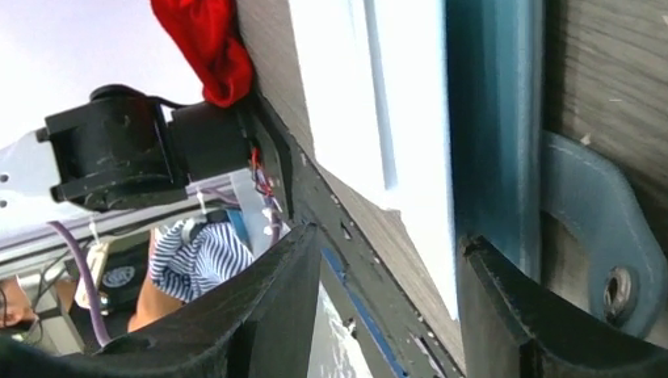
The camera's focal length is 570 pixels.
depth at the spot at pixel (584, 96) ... 11 centimeters.
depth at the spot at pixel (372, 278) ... 31 centimeters.
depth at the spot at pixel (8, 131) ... 73 centimeters.
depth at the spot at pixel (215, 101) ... 46 centimeters.
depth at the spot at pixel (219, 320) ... 9 centimeters.
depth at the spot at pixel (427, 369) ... 26 centimeters.
